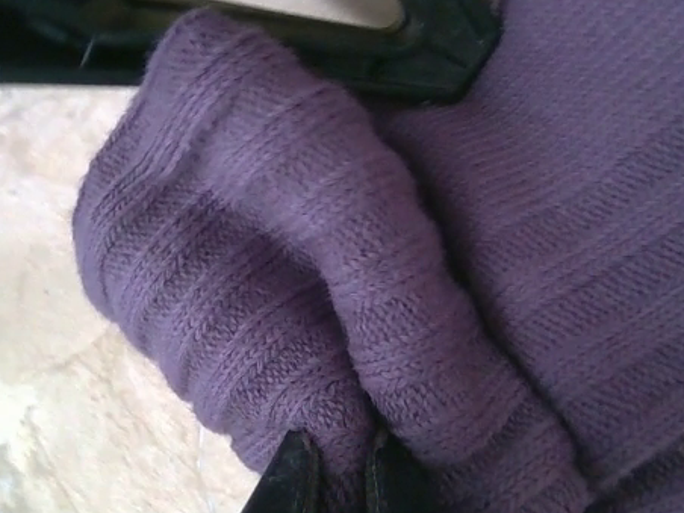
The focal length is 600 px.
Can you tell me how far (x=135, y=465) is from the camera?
0.175 m

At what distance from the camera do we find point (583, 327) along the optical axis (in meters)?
0.085

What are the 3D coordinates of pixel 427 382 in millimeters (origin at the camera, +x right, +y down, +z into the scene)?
(11, 16, 78)

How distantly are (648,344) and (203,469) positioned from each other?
4.55 inches

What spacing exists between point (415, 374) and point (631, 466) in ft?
0.108

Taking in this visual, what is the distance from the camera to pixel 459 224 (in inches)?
3.77

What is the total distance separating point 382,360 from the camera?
0.260 ft

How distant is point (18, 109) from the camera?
238 millimetres

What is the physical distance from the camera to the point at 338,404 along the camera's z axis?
8.0cm

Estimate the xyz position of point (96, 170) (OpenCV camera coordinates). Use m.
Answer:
(-0.038, -0.013, 0.091)

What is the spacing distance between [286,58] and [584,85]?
0.046 m

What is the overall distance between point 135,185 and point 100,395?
0.124m

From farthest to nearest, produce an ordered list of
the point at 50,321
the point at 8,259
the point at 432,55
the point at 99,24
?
the point at 8,259, the point at 50,321, the point at 432,55, the point at 99,24

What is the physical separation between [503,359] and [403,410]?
0.70 inches

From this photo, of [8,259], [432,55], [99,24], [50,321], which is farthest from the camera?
[8,259]

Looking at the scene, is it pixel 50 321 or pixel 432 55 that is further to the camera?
pixel 50 321

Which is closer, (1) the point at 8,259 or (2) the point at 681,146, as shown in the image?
(2) the point at 681,146

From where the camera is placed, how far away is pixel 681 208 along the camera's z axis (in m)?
0.082

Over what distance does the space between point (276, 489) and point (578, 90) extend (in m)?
0.072

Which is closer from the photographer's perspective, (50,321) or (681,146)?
(681,146)

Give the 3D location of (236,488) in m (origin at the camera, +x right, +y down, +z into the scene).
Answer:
(-0.026, 0.057, 0.146)

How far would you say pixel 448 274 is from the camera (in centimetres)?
8.9

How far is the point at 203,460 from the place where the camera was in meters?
0.155
